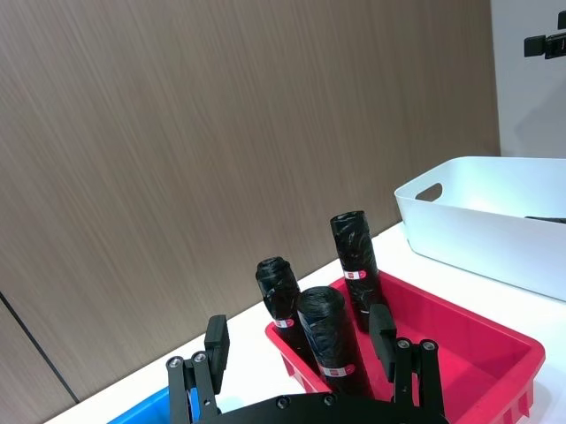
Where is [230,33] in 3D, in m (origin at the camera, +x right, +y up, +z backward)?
(-0.082, 0.264, -0.524)

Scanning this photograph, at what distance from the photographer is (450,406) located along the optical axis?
0.344m

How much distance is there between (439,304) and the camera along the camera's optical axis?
1.275 feet

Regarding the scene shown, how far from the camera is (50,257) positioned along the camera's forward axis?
469mm

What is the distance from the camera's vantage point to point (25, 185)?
44.3 centimetres

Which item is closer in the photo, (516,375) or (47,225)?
(516,375)

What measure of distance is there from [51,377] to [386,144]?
0.680 meters

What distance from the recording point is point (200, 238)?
21.96 inches

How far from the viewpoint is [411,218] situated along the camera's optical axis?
22.71 inches

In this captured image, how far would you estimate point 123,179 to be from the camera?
494 millimetres

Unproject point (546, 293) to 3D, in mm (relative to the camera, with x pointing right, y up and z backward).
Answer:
(324, -107, -426)

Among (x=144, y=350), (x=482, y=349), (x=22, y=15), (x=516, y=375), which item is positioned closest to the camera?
(x=516, y=375)

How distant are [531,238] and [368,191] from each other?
1.051 ft

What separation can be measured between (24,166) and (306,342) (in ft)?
1.368

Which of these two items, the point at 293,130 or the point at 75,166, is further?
the point at 293,130

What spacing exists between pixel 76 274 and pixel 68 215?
0.085m

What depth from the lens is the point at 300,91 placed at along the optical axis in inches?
23.30

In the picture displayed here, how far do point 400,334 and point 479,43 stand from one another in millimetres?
672

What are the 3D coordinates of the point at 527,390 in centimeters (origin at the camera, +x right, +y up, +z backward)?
(21.2, -16.1, -30.2)

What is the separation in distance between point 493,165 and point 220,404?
58.1 cm

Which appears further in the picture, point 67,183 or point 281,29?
point 281,29

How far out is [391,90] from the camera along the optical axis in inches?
26.59

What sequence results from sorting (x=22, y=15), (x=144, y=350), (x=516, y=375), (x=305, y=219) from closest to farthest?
1. (x=516, y=375)
2. (x=22, y=15)
3. (x=144, y=350)
4. (x=305, y=219)
